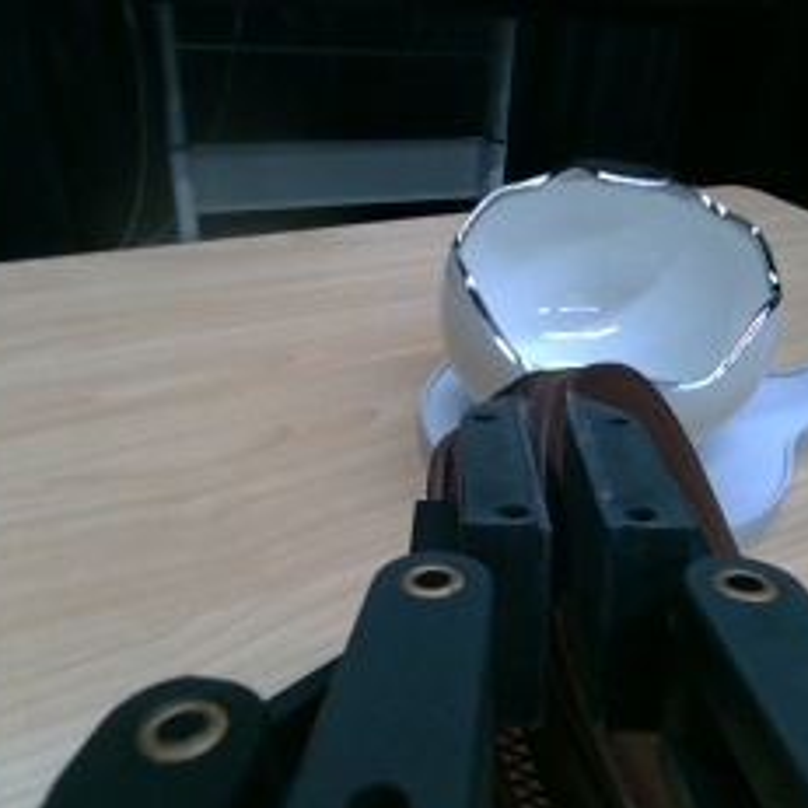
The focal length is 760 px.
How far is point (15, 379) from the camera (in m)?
0.360
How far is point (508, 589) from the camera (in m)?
0.080
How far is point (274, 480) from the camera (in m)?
0.316
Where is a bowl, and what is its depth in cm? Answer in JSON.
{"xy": [606, 271], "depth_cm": 35.4}
